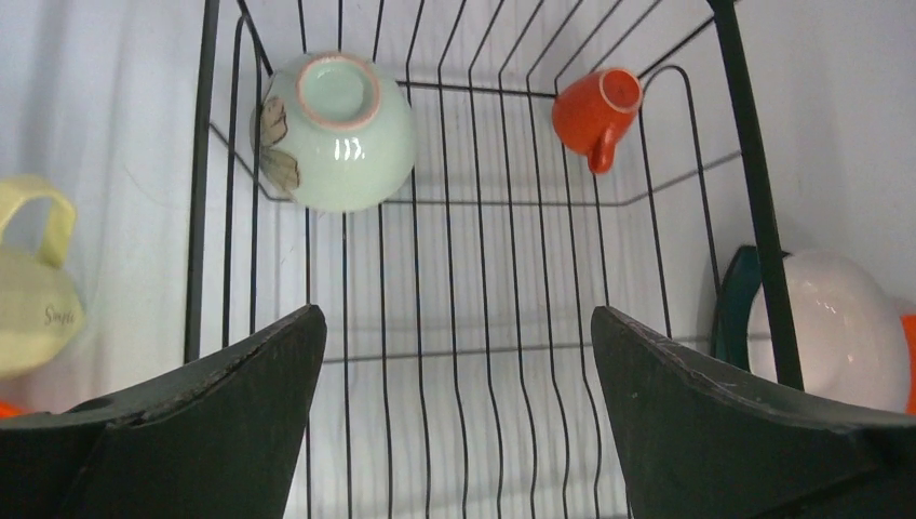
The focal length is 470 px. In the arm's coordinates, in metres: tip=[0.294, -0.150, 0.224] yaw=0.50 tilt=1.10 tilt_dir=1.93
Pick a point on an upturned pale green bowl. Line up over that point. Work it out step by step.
Upturned pale green bowl: at (336, 134)
Going straight down, the gripper lands at: (381, 338)
Offset right in the image ≈ -0.041 m
Offset up in the image ≈ 0.121 m
Image right, in the arm's axes = (cos(yaw), sin(yaw)) = (cos(0.50), sin(0.50)) = (0.878, 0.479)
Image up, in the arm's axes = (-sin(yaw), cos(yaw)) = (-0.479, 0.878)
Move = offset right × image right + offset up × image up = -0.041 × (0.878, 0.479) + 0.121 × (-0.479, 0.878) = (-0.094, 0.087) m
Goal = tip + move = (0.294, -0.150) + (-0.094, 0.087) = (0.200, -0.063) m
Distance to move = √((-0.094)² + 0.087²) = 0.128 m
Already lined up (within 0.02 m)? 0.128 ≥ 0.02, so no
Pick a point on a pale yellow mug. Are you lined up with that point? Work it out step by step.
Pale yellow mug: at (34, 308)
Going straight down, the gripper lands at: (381, 338)
Offset right in the image ≈ -0.186 m
Offset up in the image ≈ 0.012 m
Image right, in the arm's axes = (cos(yaw), sin(yaw)) = (cos(0.50), sin(0.50)) = (0.878, 0.479)
Image up, in the arm's axes = (-sin(yaw), cos(yaw)) = (-0.479, 0.878)
Move = offset right × image right + offset up × image up = -0.186 × (0.878, 0.479) + 0.012 × (-0.479, 0.878) = (-0.169, -0.079) m
Goal = tip + move = (0.294, -0.150) + (-0.169, -0.079) = (0.125, -0.229) m
Distance to move = √((-0.169)² + (-0.079)²) = 0.187 m
Lined up (within 0.02 m)? 0.187 ≥ 0.02, so no
